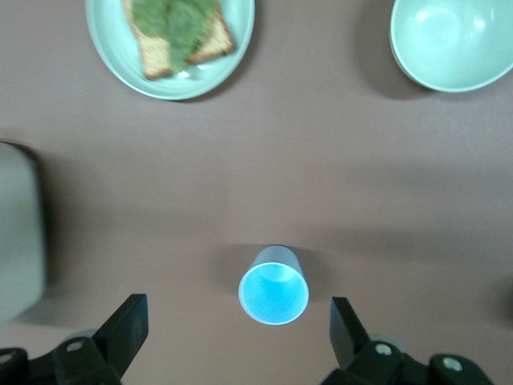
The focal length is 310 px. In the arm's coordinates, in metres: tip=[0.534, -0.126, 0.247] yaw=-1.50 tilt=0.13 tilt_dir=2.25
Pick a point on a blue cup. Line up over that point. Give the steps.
Blue cup: at (273, 288)
Going straight down, the gripper lands at: (272, 210)
Offset right in the image ~ 0.001 m
Offset up in the image ~ -0.101 m
Image right, in the arm's axes = (cos(yaw), sin(yaw)) = (cos(-1.50), sin(-1.50)) = (0.071, -0.997)
Image up, in the arm's axes = (-sin(yaw), cos(yaw)) = (0.997, 0.071)
Move = offset right * image right + offset up * image up = 0.001 * (0.071, -0.997) + (-0.101) * (0.997, 0.071) = (-0.101, -0.008) m
Goal = tip + move = (0.534, -0.126) + (-0.101, -0.008) = (0.433, -0.134) m
Distance to move = sqrt((-0.101)**2 + (-0.008)**2) = 0.101 m
Already lined up (within 0.02 m)? 0.101 >= 0.02, so no
